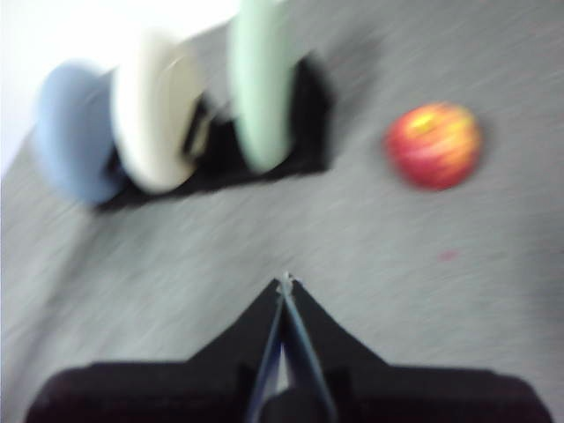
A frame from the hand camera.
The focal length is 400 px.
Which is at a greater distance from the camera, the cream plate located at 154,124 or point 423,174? The cream plate located at 154,124
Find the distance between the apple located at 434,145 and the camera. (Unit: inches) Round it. 13 inches
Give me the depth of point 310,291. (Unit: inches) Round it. 15 inches
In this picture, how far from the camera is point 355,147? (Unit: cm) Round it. 46 centimetres
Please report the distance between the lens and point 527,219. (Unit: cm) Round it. 33 centimetres
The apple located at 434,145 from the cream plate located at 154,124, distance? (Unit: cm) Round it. 29 centimetres
